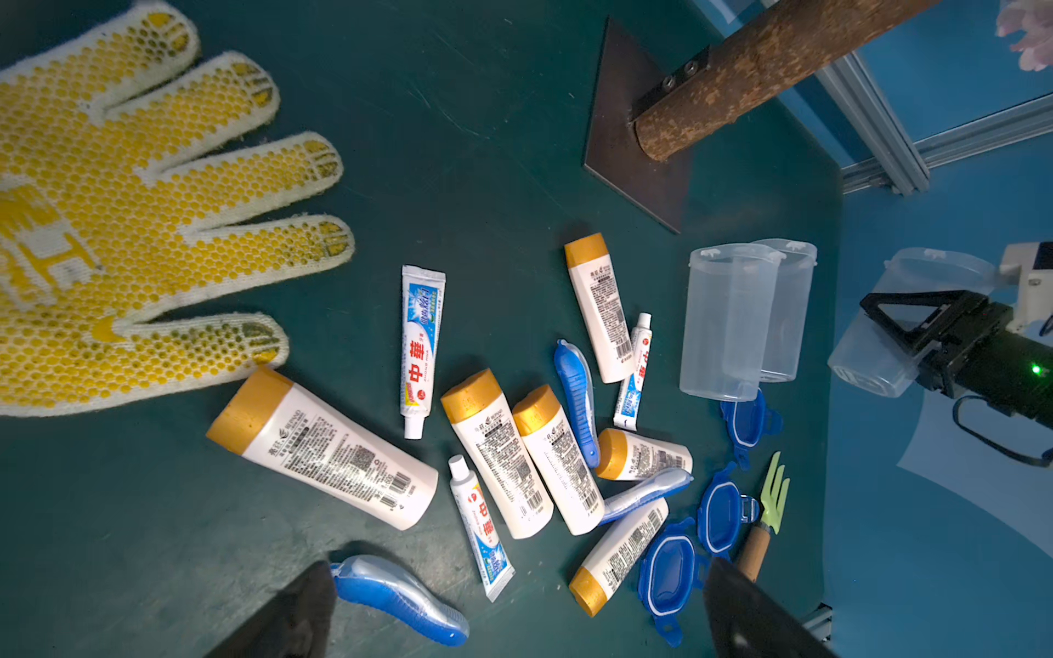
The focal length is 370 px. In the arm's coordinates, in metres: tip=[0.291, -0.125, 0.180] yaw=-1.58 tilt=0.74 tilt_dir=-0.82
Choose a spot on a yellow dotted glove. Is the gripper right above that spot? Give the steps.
Yellow dotted glove: at (122, 240)
Spot straight below the gripper: (380, 452)
Offset right in the image ~ -0.112 m
Offset up in the image ~ 0.103 m
Image right, in the arm's axes = (cos(yaw), sin(yaw)) = (cos(-1.58), sin(-1.58)) = (-0.009, -1.000)
Image up, in the arm's axes = (-sin(yaw), cos(yaw)) = (1.000, -0.009)
Move = offset right * image right + offset up * image up = -0.112 * (-0.009, -1.000) + 0.103 * (1.000, -0.009) = (0.104, 0.111) m
Target = tip + move = (0.291, -0.125) + (0.104, 0.111) = (0.395, -0.014) m
Length of the move = sqrt(0.104**2 + 0.111**2) = 0.152 m
Lined up (within 0.02 m)? 0.152 >= 0.02, so no
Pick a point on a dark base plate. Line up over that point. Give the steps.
Dark base plate: at (652, 183)
Spot straight below the gripper: (380, 452)
Offset right in the image ~ 0.260 m
Offset up in the image ~ 0.215 m
Image right, in the arm's axes = (cos(yaw), sin(yaw)) = (cos(-1.58), sin(-1.58)) = (-0.009, -1.000)
Image up, in the arm's axes = (-sin(yaw), cos(yaw)) = (1.000, -0.009)
Move = offset right * image right + offset up * image up = 0.260 * (-0.009, -1.000) + 0.215 * (1.000, -0.009) = (0.213, -0.262) m
Target = tip + move = (0.291, -0.125) + (0.213, -0.262) = (0.504, -0.387) m
Length of the move = sqrt(0.213**2 + (-0.262)**2) = 0.338 m
Already lined up (within 0.02 m)? 0.338 >= 0.02, so no
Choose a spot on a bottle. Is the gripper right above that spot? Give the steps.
Bottle: at (543, 426)
Spot straight below the gripper: (380, 452)
Offset right in the image ~ 0.113 m
Offset up in the image ~ 0.005 m
Image right, in the arm's axes = (cos(yaw), sin(yaw)) = (cos(-1.58), sin(-1.58)) = (-0.009, -1.000)
Image up, in the arm's axes = (-sin(yaw), cos(yaw)) = (1.000, -0.009)
Move = offset right * image right + offset up * image up = 0.113 * (-0.009, -1.000) + 0.005 * (1.000, -0.009) = (0.004, -0.113) m
Target = tip + move = (0.291, -0.125) + (0.004, -0.113) = (0.295, -0.238) m
Length of the move = sqrt(0.004**2 + (-0.113)**2) = 0.113 m
Lined up (within 0.02 m)? 0.113 >= 0.02, so no
